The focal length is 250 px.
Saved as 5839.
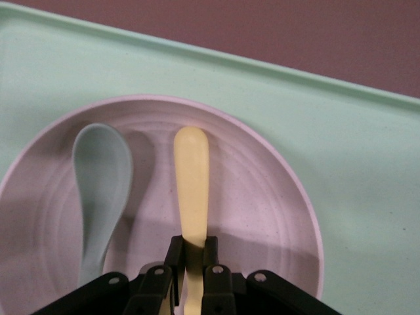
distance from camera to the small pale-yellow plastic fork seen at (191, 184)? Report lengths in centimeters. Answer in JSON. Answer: {"answer_cm": 14.6}
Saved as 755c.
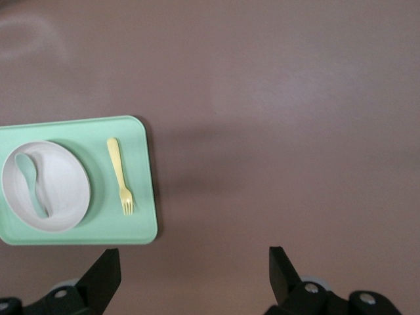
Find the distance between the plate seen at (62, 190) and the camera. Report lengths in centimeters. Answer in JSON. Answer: {"answer_cm": 53.9}
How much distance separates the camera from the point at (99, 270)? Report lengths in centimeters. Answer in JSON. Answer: {"answer_cm": 12.2}
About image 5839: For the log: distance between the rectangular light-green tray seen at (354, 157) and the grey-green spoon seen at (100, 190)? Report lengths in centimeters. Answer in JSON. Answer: {"answer_cm": 16.1}
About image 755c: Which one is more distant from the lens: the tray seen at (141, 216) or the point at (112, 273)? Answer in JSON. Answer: {"answer": "tray seen at (141, 216)"}
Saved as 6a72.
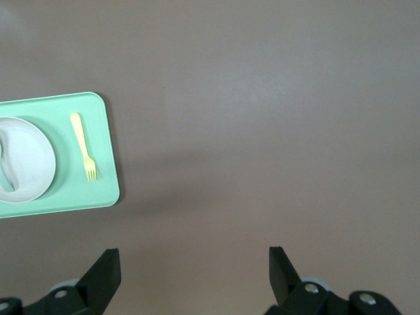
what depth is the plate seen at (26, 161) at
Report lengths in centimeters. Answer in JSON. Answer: {"answer_cm": 58.4}
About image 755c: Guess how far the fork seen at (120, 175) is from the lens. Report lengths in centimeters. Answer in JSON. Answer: {"answer_cm": 51.4}
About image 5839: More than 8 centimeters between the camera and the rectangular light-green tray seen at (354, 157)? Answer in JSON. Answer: {"answer": true}
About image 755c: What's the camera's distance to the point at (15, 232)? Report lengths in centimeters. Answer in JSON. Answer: {"answer_cm": 57.6}
